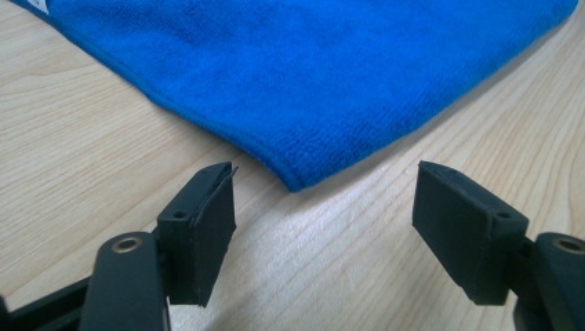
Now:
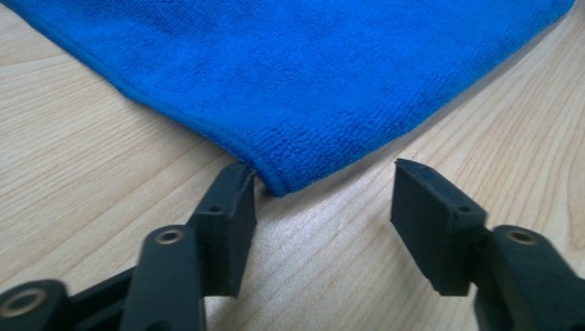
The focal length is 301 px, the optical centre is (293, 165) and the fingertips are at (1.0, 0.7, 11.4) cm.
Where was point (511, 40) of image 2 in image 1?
[513, 44]
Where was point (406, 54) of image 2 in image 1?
[412, 58]
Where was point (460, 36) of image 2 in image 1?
[464, 40]
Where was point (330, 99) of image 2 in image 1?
[340, 101]
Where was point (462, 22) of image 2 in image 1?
[466, 28]
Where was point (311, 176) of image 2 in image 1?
[324, 173]
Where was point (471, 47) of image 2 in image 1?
[474, 51]
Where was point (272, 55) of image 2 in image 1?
[286, 62]
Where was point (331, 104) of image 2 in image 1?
[341, 105]
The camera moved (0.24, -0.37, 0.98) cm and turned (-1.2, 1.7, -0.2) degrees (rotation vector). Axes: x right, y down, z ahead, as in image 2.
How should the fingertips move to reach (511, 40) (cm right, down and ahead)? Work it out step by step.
In image 1: (513, 44)
Lens distortion: small
Without the rotation = (513, 44) rotated by (1.2, -1.7, 0.2) degrees = (502, 40)
Shift in x = 502 - 511 = -9 px, too small to triangulate
Estimated depth ≈ 15.7 cm
Right of the camera ≈ 11.5 cm
Down from the camera ≈ -6.6 cm
Offset = (right, down, depth) - fingertips = (11.5, -6.6, 15.7) - (1.0, 0.7, 11.4) = (10.5, -7.3, 4.3) cm
Between the fingers? no
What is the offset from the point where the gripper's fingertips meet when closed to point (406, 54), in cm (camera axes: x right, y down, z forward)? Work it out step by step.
In image 1: (412, 58)
Lens distortion: small
Without the rotation = (412, 58) rotated by (1.2, -1.7, 0.2) degrees = (403, 52)
Shift in x = 403 - 406 = -3 px, too small to triangulate
Estimated depth ≈ 15.0 cm
Right of the camera = (x - centre x) × depth / focal length = (406 - 293) × 15.0 / 301 = 5.6 cm
Down from the camera = (y - centre y) × depth / focal length = (54 - 165) × 15.0 / 301 = -5.5 cm
Offset = (right, down, depth) - fingertips = (5.6, -5.5, 15.0) - (1.0, 0.7, 11.4) = (4.6, -6.2, 3.6) cm
Between the fingers? no
